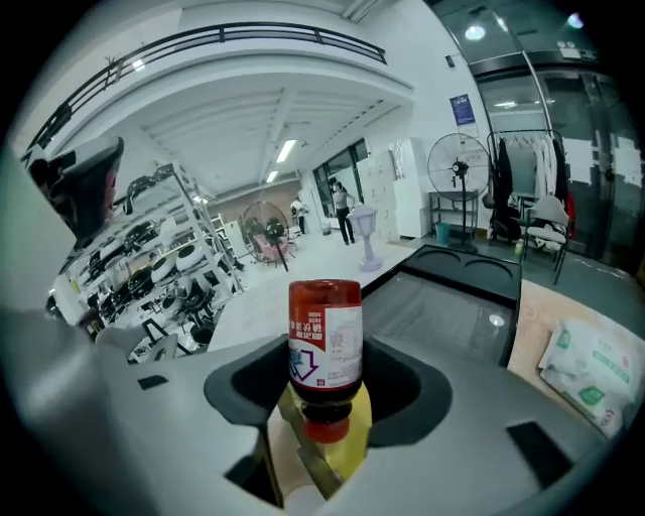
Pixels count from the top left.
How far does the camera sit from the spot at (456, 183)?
1805 millimeters.

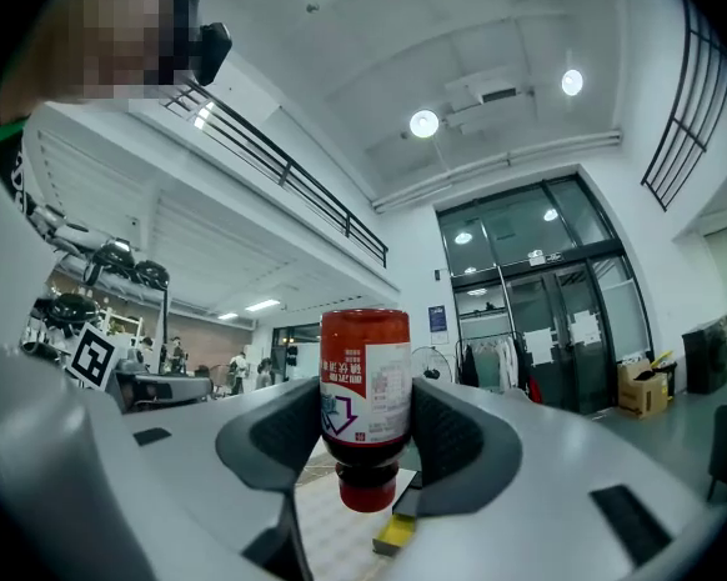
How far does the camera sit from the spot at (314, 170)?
2940 millimeters.

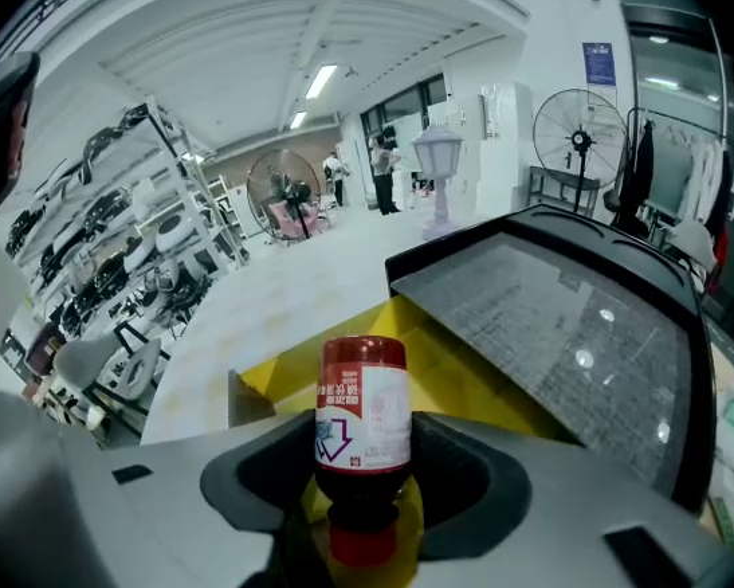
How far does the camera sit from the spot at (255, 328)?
251 millimeters.

